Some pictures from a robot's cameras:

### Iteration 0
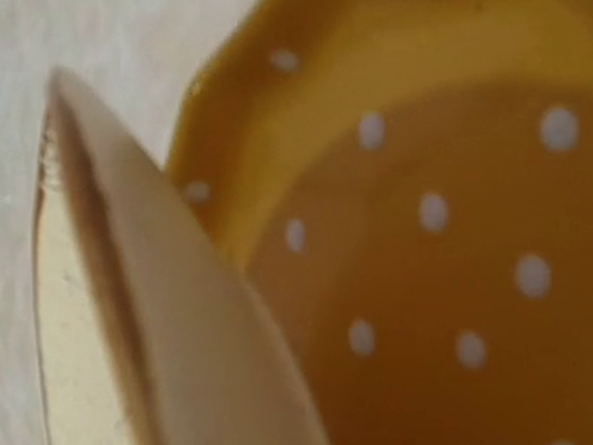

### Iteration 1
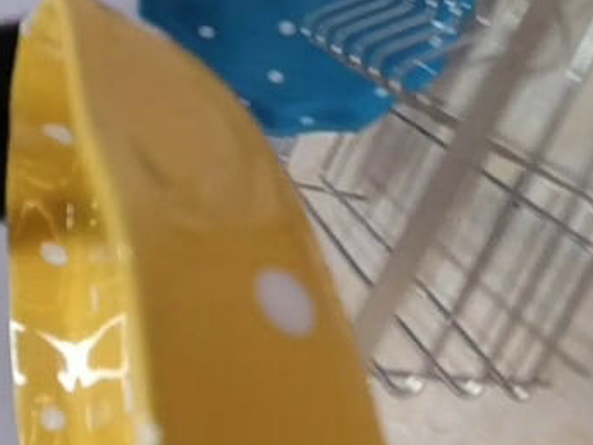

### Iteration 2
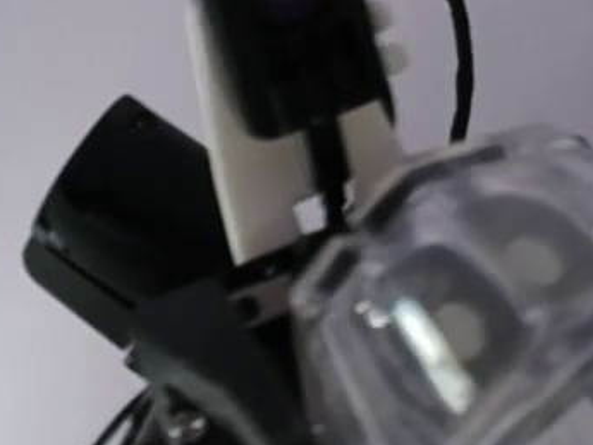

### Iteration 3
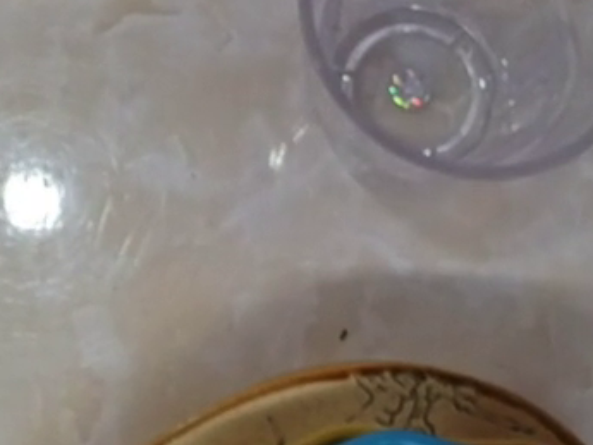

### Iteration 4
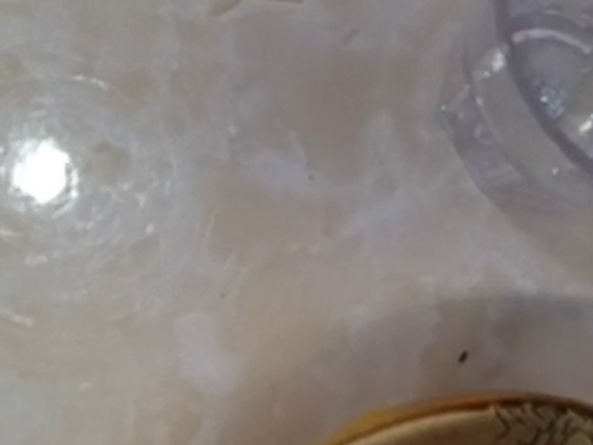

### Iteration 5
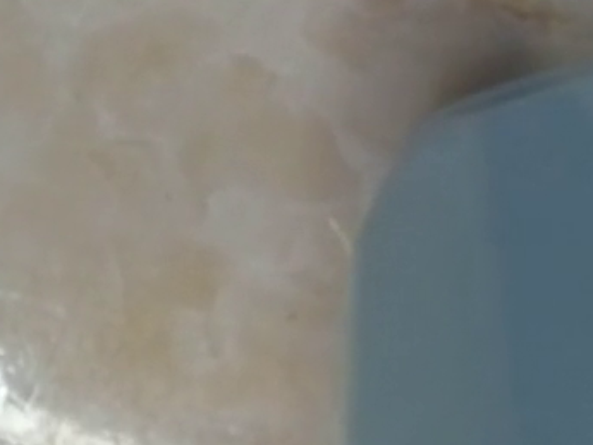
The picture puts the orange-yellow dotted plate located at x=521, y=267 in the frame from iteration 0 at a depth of 16.0 cm.
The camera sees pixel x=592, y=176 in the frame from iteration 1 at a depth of 36.0 cm.
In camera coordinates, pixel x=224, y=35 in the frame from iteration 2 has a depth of 18.3 cm.
